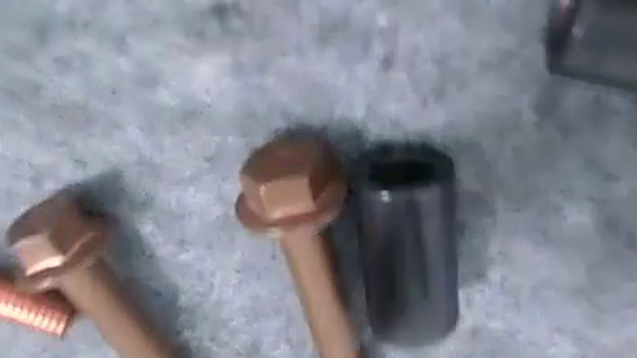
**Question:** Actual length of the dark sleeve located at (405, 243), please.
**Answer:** 38 mm

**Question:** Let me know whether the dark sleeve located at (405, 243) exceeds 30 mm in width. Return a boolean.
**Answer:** false

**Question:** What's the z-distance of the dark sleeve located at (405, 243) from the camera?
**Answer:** 124 mm

